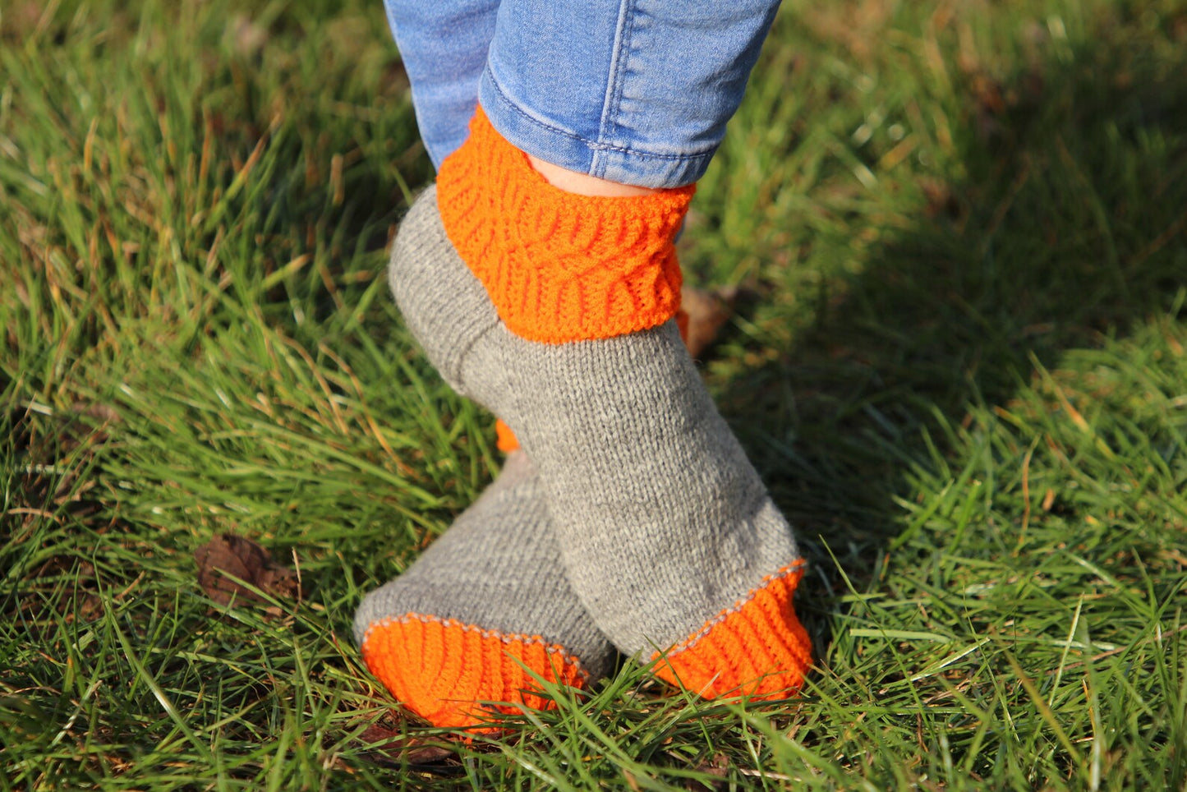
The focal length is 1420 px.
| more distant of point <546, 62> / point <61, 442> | Point <61, 442>. |
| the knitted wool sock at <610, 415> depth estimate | 52.3 centimetres. |
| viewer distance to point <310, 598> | 58.2 centimetres. |
